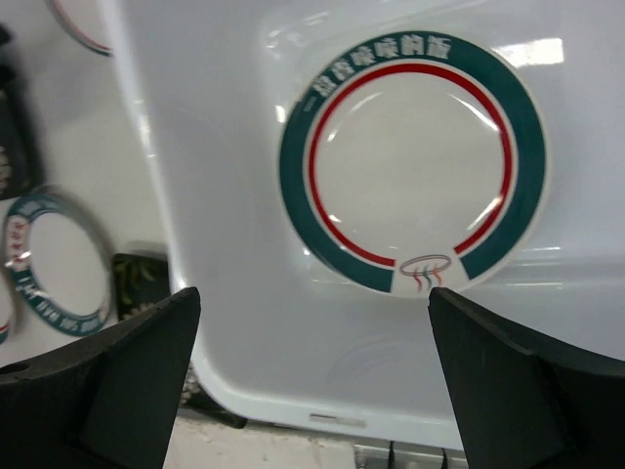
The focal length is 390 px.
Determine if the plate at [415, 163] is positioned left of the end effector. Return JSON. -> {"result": false}
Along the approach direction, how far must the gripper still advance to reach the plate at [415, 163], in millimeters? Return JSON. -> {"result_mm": 170}
